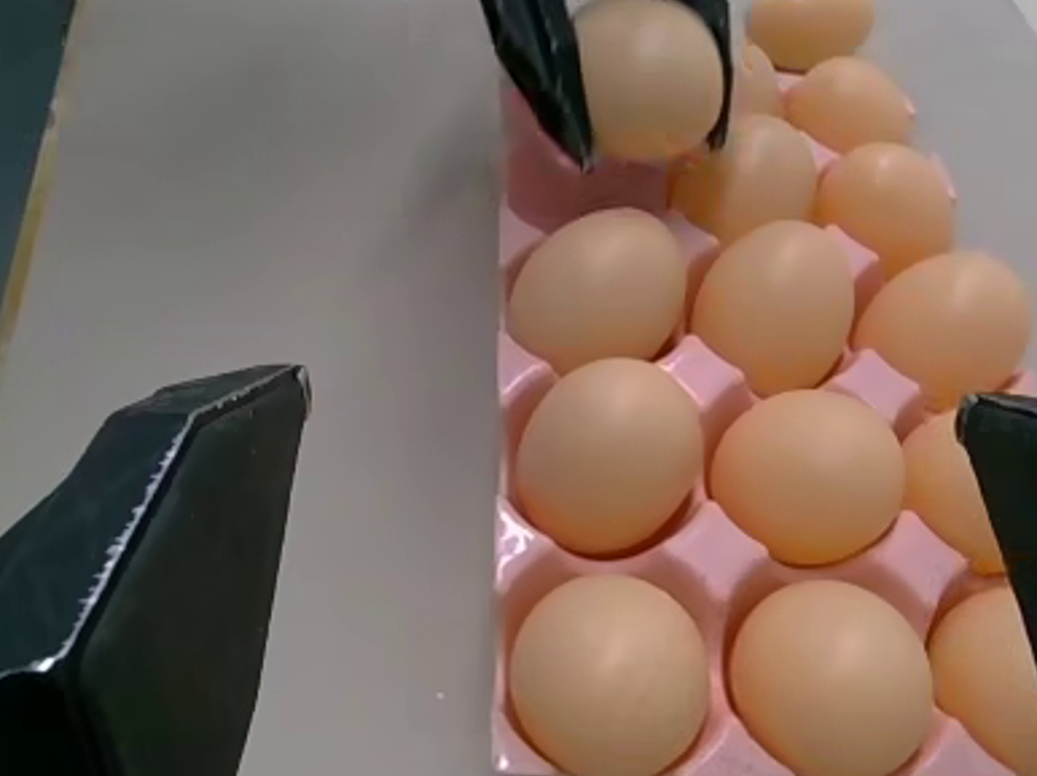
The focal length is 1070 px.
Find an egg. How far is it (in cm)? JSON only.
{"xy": [828, 667], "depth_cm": 20.5}
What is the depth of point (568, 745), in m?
0.197
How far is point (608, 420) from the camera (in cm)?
23.1
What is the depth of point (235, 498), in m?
0.080
